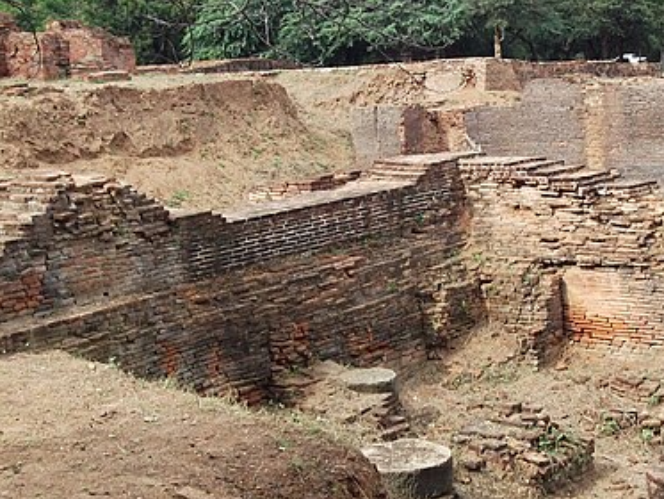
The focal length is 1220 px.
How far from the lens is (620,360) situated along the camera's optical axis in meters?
10.4

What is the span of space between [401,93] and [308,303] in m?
12.3

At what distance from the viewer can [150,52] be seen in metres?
28.0

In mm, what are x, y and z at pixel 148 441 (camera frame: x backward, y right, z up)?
(-6069, -892, -939)

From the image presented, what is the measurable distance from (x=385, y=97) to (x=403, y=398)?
12.4 meters

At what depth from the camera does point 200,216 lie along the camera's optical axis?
29.2 feet

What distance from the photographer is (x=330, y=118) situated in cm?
2042

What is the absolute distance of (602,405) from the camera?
9.49 metres

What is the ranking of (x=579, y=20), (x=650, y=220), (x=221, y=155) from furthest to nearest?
1. (x=579, y=20)
2. (x=221, y=155)
3. (x=650, y=220)

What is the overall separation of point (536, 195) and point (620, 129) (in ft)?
25.0

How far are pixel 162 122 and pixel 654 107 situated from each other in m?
7.03

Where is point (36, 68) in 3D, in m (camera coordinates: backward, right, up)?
(-17.03, -3.94, 2.41)

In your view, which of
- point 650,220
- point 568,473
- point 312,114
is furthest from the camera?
point 312,114

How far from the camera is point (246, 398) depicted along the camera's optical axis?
9033mm

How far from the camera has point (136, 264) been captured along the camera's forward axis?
8471mm

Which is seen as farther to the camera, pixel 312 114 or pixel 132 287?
pixel 312 114

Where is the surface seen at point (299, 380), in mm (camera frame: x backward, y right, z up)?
(-9087, -234, -969)

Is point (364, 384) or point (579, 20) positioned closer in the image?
point (364, 384)

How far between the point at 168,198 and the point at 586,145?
277 inches

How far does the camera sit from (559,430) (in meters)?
8.38

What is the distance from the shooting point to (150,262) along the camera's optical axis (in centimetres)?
855

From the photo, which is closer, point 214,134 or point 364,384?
point 364,384

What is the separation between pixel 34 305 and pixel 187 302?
1228 mm
